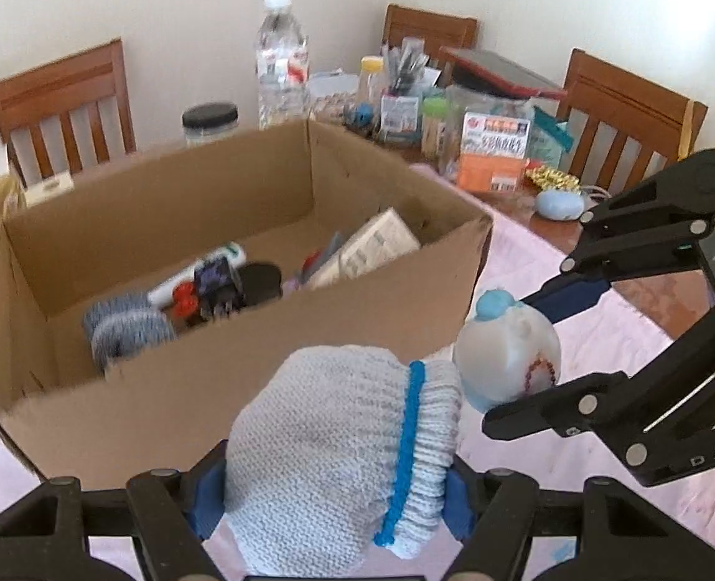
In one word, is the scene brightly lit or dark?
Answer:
Bright
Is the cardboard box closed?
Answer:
No, its top is open.
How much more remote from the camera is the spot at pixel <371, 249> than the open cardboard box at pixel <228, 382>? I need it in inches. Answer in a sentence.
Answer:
In this image, the spot at pixel <371, 249> is behind the open cardboard box at pixel <228, 382> by roughly 2.4 inches.
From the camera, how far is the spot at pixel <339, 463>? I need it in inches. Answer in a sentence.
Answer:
The camera is separated from the spot at pixel <339, 463> by 4.4 inches.
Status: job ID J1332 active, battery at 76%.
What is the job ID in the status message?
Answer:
The job ID is J1332.
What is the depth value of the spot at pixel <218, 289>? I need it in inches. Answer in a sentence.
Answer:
The depth of the spot at pixel <218, 289> is 12.6 inches.
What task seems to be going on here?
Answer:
Handling items beside a box
